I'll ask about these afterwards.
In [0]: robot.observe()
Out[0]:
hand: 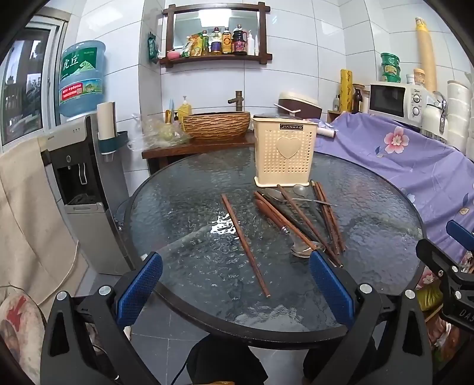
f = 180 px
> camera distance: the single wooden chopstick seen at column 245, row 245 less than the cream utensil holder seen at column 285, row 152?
Yep.
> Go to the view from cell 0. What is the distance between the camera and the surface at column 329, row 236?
About 259 millimeters from the camera.
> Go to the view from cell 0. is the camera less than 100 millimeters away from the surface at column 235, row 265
Nope.
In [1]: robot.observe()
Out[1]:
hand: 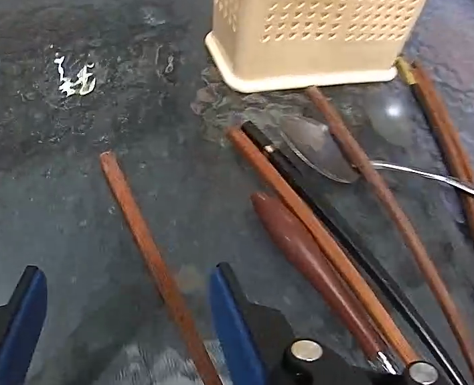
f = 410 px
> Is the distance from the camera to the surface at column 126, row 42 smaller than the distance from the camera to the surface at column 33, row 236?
Nope.
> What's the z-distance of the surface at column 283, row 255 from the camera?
193 millimeters.
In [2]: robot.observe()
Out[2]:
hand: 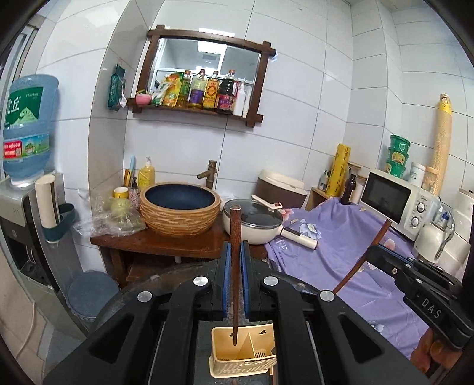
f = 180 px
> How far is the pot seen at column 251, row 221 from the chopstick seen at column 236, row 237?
Roughly 641 millimeters in a straight line.
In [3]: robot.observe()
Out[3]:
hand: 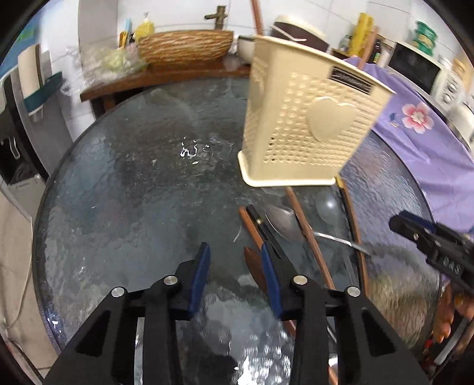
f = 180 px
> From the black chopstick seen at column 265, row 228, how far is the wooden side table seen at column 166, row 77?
~571 millimeters
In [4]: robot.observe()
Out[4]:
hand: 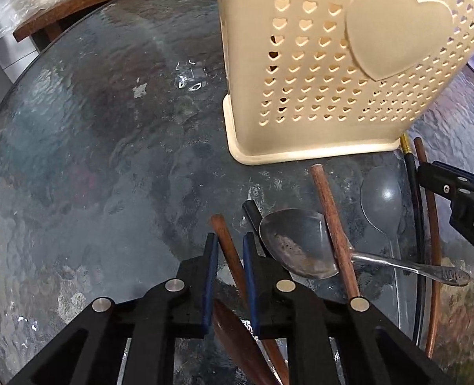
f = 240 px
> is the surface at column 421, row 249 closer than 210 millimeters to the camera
Yep.
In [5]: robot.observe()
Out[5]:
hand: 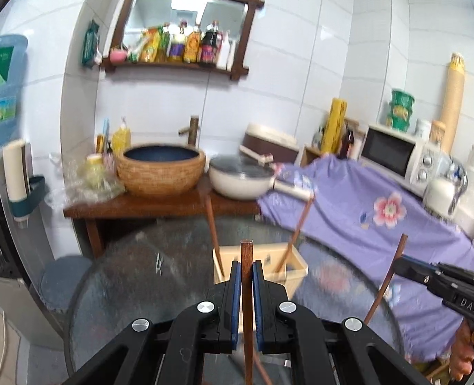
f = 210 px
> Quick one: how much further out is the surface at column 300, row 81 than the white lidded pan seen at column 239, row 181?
Close to 343 millimeters.
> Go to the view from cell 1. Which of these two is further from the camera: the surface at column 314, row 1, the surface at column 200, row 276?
It's the surface at column 314, row 1.
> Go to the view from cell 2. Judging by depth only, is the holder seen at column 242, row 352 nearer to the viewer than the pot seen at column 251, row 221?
Yep.
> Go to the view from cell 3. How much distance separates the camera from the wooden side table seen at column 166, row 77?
459 millimeters.
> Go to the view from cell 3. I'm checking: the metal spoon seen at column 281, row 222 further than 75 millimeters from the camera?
Yep.
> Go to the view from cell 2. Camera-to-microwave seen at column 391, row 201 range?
695 millimeters.
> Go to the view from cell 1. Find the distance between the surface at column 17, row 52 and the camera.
The surface at column 17, row 52 sits about 243 millimeters away.
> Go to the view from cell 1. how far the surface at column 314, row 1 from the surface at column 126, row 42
Close to 134 millimeters.
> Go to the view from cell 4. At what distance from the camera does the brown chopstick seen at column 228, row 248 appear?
I'd say 122 millimeters.
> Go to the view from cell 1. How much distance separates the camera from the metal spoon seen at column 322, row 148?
I'd say 235 millimeters.
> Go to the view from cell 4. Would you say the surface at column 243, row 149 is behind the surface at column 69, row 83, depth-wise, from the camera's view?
Nope.
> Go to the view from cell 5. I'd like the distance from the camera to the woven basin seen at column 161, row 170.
I'd say 701 millimeters.
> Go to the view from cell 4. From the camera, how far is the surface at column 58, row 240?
That's 130 millimeters.
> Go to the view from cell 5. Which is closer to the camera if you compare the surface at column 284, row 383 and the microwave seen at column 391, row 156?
The surface at column 284, row 383 is in front.
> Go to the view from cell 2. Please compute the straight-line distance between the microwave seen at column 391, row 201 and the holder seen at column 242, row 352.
I get 952 millimeters.
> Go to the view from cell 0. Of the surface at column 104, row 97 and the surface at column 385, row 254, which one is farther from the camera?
The surface at column 104, row 97 is farther.
